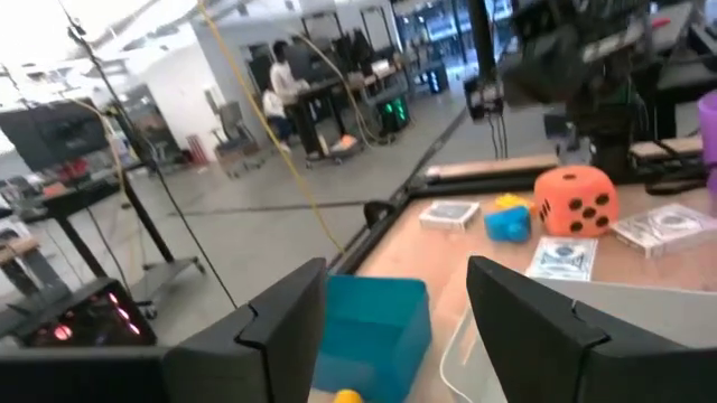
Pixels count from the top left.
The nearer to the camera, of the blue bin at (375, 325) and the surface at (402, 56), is the blue bin at (375, 325).
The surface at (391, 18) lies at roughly 5.27 m from the camera.
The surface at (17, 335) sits 1.74 m from the camera.
